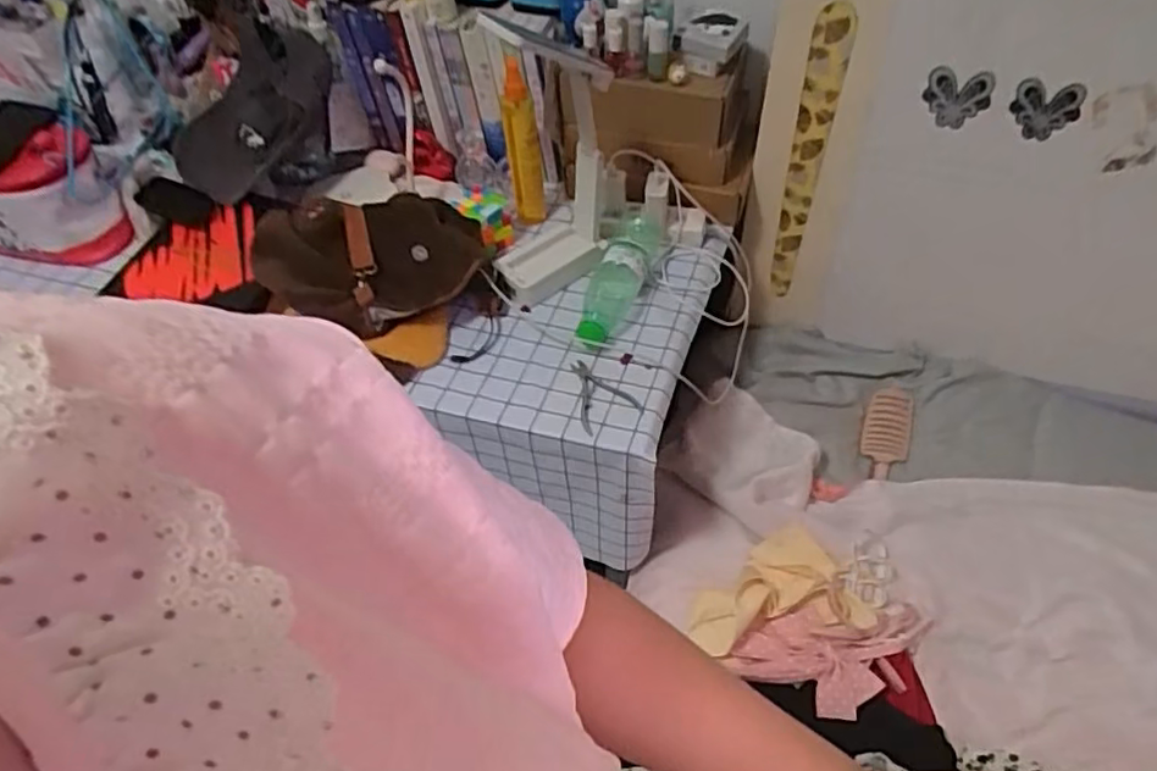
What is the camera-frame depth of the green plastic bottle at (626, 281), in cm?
96.4
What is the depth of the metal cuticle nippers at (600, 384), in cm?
87.9
